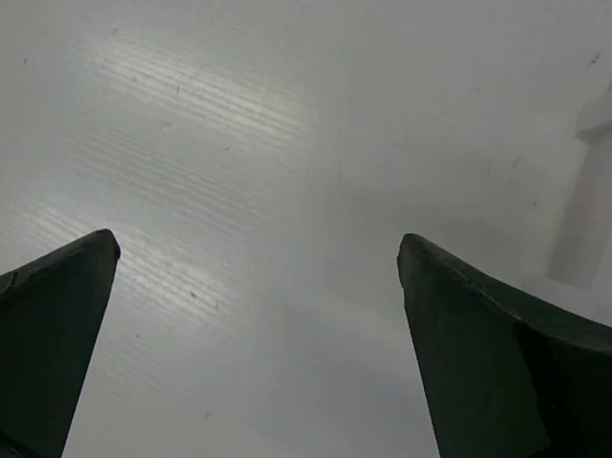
What lateral offset do the fingertips have to make up to be aligned with the white translucent bin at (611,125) in millimetres? Count left as positive.
-178

What is the remaining forward travel for the fingers to reach the white translucent bin in millimetres?
104

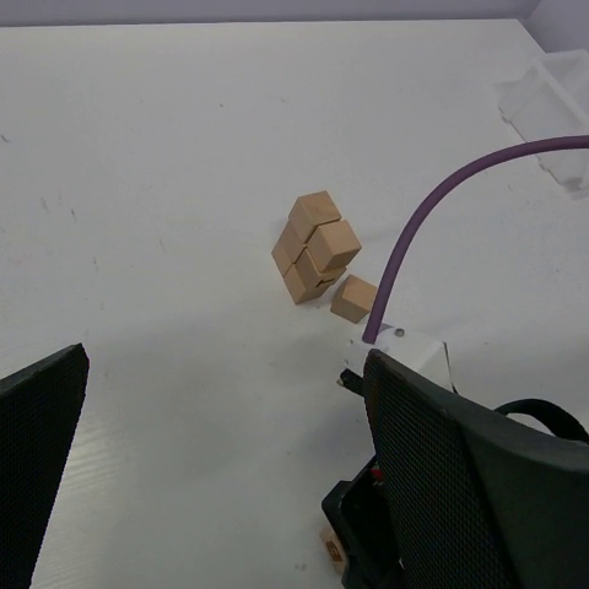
What lateral offset do the fingertips have to make up to be aligned with the cube at (354,300) in millimetres? Use signs: + is left.
-108

What is the remaining forward travel for the fingers to reach the cube at (354,300) in millimetres?
203

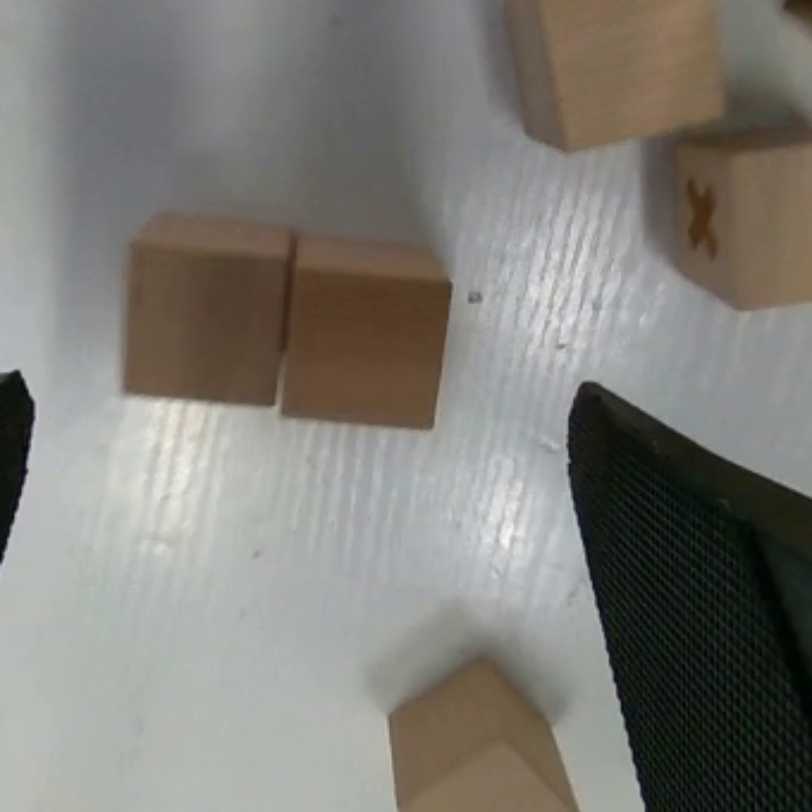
What lateral offset do the fingertips have to make up to be aligned with the cube at (789,204) in millimetres? Count left as positive.
-90

What is the remaining forward travel for the fingers to reach the cube at (789,204) in millimetres?
42

